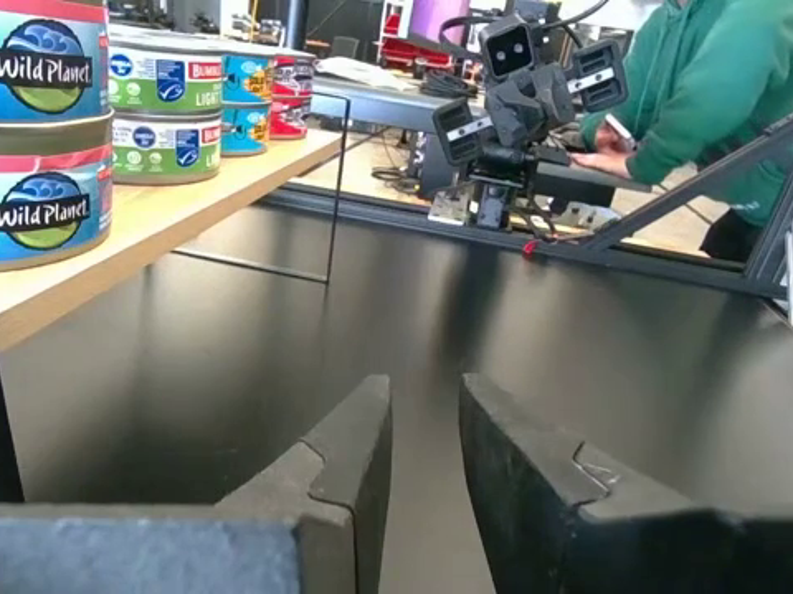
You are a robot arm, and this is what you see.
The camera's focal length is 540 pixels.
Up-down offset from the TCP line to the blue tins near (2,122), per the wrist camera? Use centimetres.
up by 5.2cm

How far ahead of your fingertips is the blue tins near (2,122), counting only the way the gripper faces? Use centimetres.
6.2cm

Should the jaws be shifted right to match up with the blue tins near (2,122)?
nope

